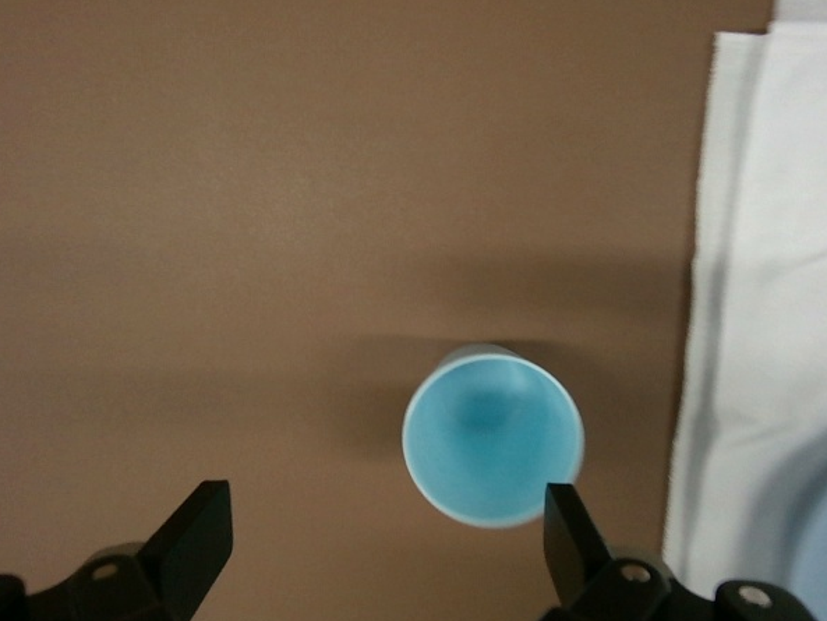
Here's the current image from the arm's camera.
The gripper must shift which way to line up with the cup at pixel (492, 438), left or right?
Right.
From the camera, how far is the cup at pixel (492, 438)?
About 31.0 cm.
